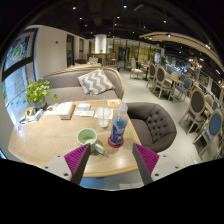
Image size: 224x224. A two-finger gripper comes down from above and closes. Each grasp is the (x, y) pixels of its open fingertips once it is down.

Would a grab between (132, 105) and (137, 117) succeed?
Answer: No

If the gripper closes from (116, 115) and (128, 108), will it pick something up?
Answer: Yes

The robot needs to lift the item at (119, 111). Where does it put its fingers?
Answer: [[112, 111], [130, 113]]

